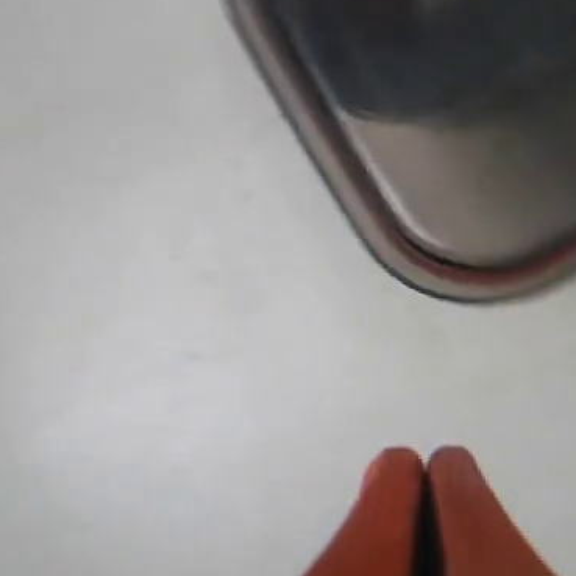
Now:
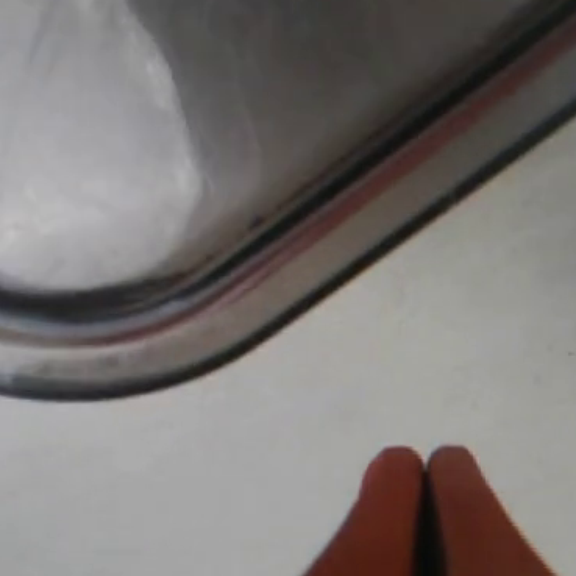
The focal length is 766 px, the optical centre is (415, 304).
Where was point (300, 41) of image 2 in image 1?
[548, 168]
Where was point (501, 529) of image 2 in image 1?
on the gripper
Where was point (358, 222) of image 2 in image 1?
[574, 275]
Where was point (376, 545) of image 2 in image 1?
on the gripper
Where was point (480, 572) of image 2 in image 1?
on the gripper
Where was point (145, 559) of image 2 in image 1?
hidden
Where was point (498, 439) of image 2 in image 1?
out of view
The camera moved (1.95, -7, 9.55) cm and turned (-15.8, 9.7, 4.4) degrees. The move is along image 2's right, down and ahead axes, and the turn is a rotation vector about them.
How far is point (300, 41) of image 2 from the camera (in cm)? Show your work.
Same point in image 1: (548, 168)
Lens distortion: small
With the camera's turn undone = (548, 168) rotated by (15.8, -9.7, -4.4) degrees = (402, -70)
Shift in y = -70 - 41 = -111 px
Pixels from centre = -70 - 304 = -374 px
Depth = (focal length * move down - pixels from centre * move ahead) / shift = (766 * (-7) - (-374) * 9.55) / (-111) = (-5362 - (-3571.7)) / (-111) = -1790.3 / (-111) = 16.1 cm
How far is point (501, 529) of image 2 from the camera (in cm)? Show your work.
Same point in image 1: it moves with the camera, so can't triangulate
Depth ~ 9.1 cm
